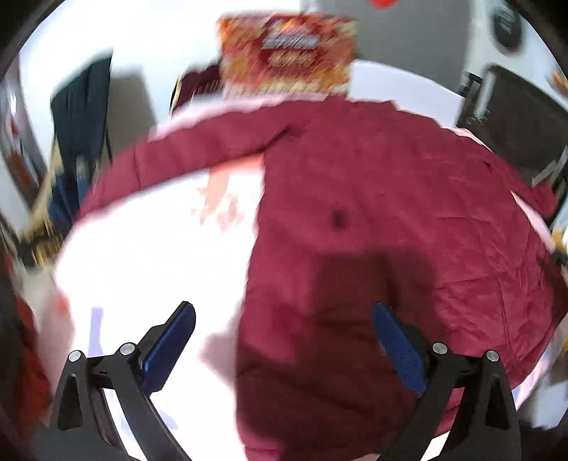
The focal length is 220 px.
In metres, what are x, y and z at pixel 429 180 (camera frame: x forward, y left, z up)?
(0.233, -0.190, 0.080)

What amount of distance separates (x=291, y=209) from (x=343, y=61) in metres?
0.61

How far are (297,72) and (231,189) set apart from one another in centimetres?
51.8

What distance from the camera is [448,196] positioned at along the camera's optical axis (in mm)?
217

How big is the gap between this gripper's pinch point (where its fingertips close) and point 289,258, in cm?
4.4

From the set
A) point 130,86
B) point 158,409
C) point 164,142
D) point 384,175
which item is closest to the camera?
point 158,409

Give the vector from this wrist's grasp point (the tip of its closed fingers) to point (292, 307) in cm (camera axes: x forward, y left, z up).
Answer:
(1.6, -0.6, -1.1)

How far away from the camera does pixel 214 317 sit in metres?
0.16

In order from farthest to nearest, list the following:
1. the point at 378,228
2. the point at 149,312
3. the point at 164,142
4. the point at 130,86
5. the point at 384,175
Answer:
the point at 130,86
the point at 164,142
the point at 384,175
the point at 378,228
the point at 149,312

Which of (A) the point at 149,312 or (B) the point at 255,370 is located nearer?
(B) the point at 255,370

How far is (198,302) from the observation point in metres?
0.16

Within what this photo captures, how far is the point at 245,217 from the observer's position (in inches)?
8.89

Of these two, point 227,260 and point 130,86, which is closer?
point 227,260

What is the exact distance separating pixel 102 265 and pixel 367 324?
265 mm

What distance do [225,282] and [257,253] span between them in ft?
0.12

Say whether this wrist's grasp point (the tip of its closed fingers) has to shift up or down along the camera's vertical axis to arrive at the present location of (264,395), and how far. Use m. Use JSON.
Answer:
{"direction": "down", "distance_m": 0.059}

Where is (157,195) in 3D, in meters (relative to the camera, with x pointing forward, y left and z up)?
(0.250, 0.169, 0.061)

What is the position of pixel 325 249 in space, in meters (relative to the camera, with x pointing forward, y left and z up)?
(0.174, -0.032, -0.007)

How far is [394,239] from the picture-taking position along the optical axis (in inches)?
6.95

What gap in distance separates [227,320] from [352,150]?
0.25 meters

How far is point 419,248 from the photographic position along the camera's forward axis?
6.72 inches

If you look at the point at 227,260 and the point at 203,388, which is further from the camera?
the point at 227,260

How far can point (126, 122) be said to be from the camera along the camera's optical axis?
718 millimetres

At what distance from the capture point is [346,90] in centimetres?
56.1

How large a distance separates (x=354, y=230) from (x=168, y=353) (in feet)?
0.55

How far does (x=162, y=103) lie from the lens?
692 mm

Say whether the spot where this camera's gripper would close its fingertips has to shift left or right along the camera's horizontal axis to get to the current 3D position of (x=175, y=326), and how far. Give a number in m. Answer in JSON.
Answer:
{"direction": "left", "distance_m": 0.049}
